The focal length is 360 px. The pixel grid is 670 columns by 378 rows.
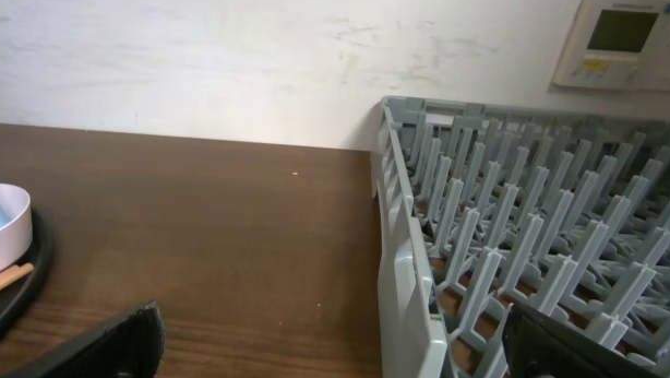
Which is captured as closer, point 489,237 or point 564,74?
point 489,237

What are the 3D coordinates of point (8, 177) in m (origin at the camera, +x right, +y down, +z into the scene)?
(-0.439, -0.015, 0.462)

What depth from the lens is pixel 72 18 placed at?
1.737ft

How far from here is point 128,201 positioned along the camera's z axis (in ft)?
1.436

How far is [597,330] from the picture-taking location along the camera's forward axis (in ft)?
0.717

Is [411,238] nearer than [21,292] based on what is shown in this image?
Yes

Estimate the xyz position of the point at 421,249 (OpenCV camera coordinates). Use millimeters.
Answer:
(57, 40, 235)

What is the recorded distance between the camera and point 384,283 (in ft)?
1.029

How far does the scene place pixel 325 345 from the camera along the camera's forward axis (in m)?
0.286

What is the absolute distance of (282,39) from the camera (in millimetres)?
544

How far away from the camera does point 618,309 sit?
0.916ft

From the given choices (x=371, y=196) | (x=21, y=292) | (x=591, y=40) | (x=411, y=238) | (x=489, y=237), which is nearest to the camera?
(x=411, y=238)

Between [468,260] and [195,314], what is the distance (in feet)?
0.857

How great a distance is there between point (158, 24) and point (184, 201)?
291mm

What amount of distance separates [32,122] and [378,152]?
2.003ft

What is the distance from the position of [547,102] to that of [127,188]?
659mm

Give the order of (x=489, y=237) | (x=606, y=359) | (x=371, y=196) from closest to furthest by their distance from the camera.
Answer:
1. (x=606, y=359)
2. (x=489, y=237)
3. (x=371, y=196)

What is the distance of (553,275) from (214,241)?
31.8 cm

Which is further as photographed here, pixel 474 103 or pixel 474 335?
pixel 474 103

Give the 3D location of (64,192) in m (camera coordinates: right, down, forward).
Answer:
(-0.346, 0.005, 0.443)

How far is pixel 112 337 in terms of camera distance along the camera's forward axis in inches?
2.87

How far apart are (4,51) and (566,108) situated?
923 mm

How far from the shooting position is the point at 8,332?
271 millimetres
